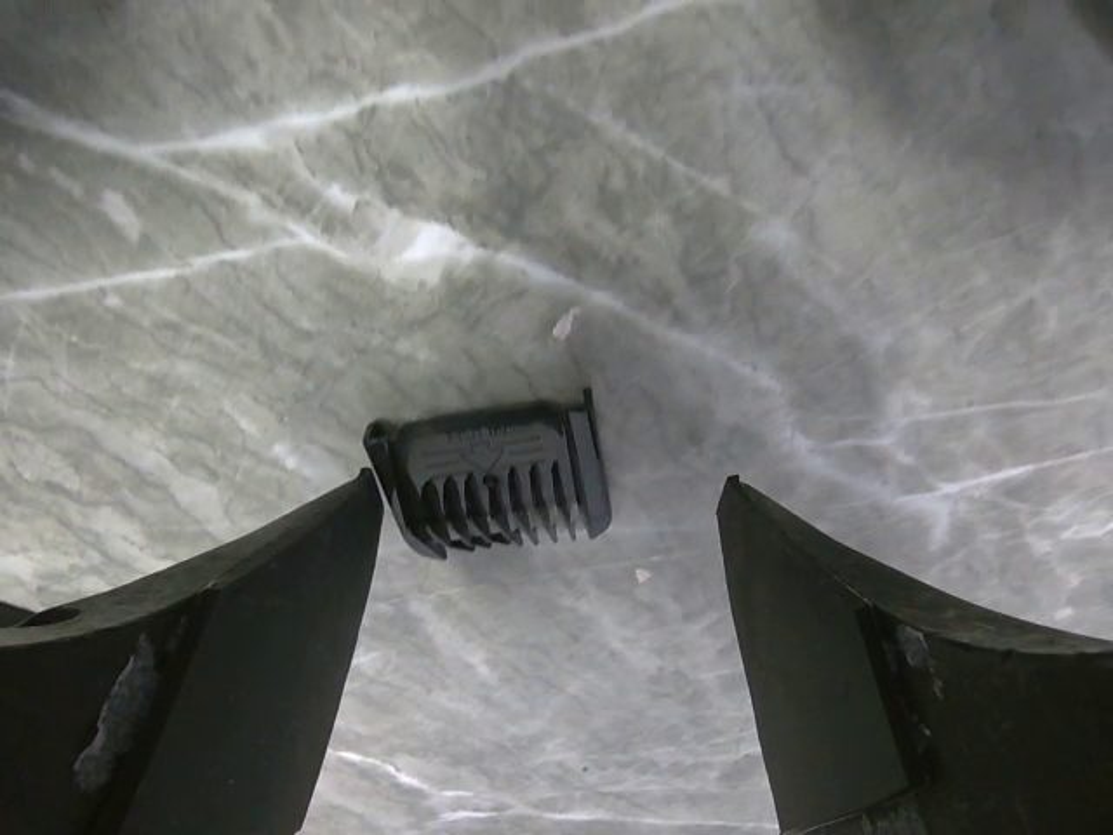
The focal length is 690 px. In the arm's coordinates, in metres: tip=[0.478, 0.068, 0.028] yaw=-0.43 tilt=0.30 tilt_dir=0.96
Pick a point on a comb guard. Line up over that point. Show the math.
Comb guard: pixel (491, 475)
Spot straight below the gripper: (544, 481)
Offset right in the image ≈ -0.012 m
Offset up in the image ≈ 0.001 m
Image right, in the arm's axes = (cos(yaw), sin(yaw)) = (cos(-0.43), sin(-0.43)) = (0.909, -0.417)
Image up, in the arm's axes = (-sin(yaw), cos(yaw)) = (0.417, 0.909)
Move = offset right · image right + offset up · image up = -0.012 · (0.909, -0.417) + 0.001 · (0.417, 0.909) = (-0.010, 0.006) m
Goal = tip + move = (0.478, 0.068) + (-0.010, 0.006) = (0.468, 0.074) m
Distance to move = √((-0.010)² + 0.006²) = 0.012 m
Lined up to begin with (within 0.02 m)? 0.012 < 0.02, so yes
